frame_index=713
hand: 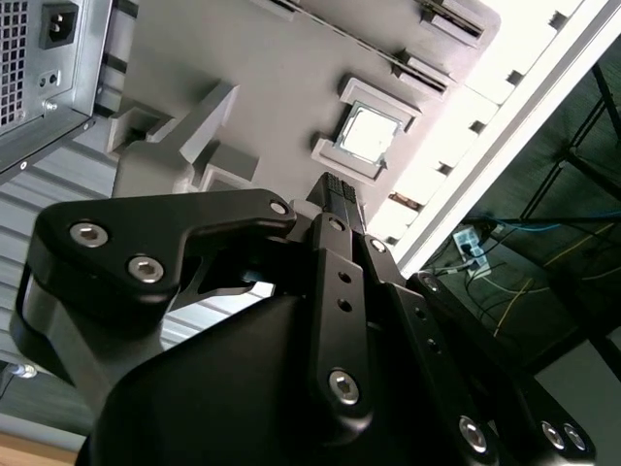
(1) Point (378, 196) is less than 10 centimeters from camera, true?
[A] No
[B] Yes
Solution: A
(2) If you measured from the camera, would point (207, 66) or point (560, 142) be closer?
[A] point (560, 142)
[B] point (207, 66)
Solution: B
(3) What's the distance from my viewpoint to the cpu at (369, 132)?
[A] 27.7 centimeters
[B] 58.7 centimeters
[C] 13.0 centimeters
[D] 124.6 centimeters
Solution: A
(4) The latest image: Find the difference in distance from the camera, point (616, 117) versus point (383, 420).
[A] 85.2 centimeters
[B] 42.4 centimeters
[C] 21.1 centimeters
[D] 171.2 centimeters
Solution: A
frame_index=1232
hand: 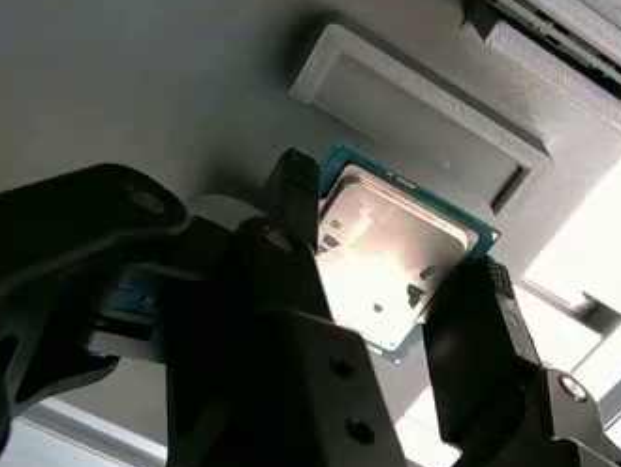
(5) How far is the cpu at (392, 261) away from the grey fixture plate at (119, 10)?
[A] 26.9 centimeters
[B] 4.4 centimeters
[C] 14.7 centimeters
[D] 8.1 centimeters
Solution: D
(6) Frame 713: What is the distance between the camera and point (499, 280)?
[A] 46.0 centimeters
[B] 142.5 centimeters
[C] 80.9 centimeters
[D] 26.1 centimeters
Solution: B
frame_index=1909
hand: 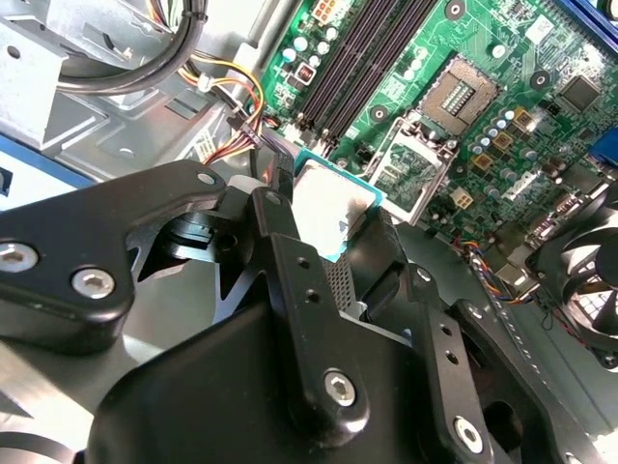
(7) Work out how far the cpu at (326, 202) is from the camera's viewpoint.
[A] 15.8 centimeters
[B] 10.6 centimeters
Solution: A
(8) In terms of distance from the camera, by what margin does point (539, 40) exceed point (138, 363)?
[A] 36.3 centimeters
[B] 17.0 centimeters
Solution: B
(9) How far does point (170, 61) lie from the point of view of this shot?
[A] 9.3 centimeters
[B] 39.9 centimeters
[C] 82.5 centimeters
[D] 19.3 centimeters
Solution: D
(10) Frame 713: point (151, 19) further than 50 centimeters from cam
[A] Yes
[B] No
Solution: B
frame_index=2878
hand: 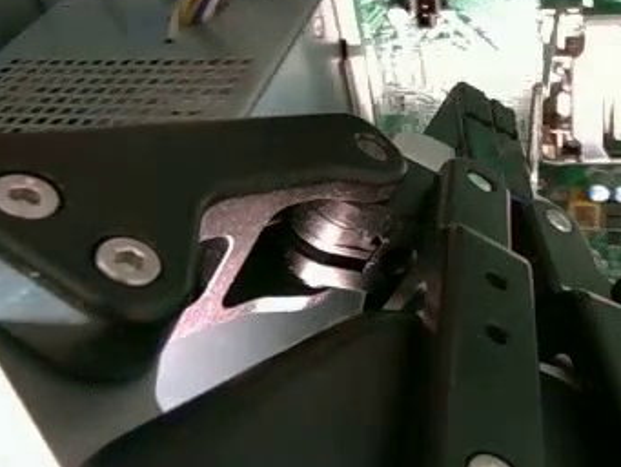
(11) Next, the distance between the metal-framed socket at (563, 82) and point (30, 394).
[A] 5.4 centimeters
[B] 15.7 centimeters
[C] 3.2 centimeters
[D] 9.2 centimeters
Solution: B
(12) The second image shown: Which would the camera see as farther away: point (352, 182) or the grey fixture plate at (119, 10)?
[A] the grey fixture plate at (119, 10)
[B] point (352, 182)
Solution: A
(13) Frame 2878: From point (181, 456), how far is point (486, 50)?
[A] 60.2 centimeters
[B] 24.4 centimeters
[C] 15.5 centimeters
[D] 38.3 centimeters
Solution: C
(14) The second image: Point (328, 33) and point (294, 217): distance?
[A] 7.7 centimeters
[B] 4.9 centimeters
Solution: B
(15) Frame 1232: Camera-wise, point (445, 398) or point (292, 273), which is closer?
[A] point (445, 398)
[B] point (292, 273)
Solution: B
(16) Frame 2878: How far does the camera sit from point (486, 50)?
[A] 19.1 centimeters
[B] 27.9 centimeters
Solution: A
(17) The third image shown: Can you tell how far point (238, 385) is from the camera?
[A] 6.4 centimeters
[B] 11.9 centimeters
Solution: A
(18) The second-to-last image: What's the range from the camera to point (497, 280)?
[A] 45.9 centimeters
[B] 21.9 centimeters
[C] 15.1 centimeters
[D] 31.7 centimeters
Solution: D
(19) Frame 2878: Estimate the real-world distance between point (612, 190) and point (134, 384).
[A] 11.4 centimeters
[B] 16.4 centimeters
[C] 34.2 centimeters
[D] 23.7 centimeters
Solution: B
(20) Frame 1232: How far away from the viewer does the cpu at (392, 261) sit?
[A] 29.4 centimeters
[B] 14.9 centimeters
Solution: B
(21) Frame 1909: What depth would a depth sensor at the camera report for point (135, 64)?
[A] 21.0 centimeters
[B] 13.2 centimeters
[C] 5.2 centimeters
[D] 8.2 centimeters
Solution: A
